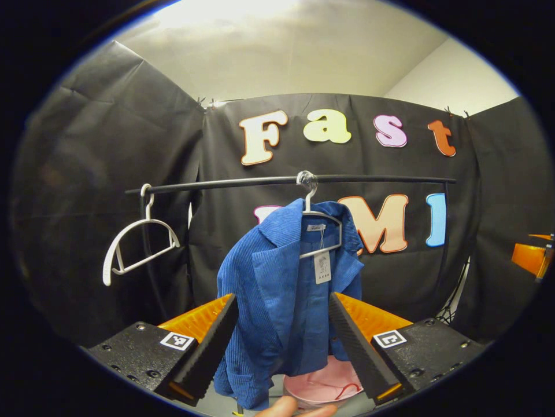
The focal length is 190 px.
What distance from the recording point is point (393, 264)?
67.8 centimetres

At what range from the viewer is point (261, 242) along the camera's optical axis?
26.2cm

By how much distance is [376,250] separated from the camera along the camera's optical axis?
0.713 meters

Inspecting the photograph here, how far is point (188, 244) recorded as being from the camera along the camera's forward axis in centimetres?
85.7

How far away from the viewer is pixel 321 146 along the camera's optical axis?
0.826 metres

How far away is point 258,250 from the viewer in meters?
0.256

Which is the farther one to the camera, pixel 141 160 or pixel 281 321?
pixel 141 160

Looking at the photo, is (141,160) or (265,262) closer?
(265,262)

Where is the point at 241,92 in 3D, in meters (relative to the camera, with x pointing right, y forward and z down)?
(-0.248, 0.990, -0.877)

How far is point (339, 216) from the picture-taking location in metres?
0.410

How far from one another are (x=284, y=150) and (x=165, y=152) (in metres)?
0.563

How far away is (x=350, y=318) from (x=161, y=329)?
114 millimetres

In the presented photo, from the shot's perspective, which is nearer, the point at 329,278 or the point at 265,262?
the point at 265,262

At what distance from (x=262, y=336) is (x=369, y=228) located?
2.177ft

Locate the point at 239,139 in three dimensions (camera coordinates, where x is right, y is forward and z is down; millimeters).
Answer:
(-212, 932, -428)

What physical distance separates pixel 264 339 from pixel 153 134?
0.844m

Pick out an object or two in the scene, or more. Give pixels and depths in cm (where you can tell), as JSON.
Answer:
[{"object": "blue jacket", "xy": [282, 301], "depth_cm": 25.1}, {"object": "square black-and-white coded marker", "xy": [177, 340]}, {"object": "white paper tag", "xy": [322, 268], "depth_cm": 39.4}]

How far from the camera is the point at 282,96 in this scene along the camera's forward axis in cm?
91.9
